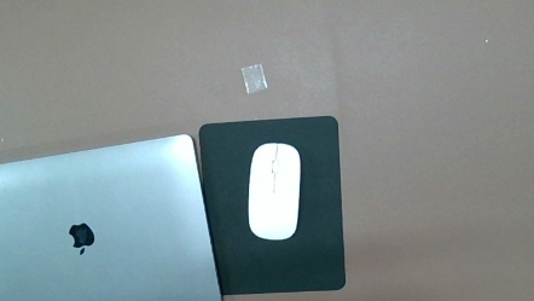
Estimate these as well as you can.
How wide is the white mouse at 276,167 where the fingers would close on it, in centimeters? 5.7 cm
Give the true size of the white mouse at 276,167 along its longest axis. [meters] 0.112 m
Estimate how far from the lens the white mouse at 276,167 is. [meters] 0.539 m
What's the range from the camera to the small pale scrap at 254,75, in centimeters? 53.7 cm
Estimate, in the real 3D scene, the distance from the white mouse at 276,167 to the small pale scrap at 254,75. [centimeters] 10.8 cm
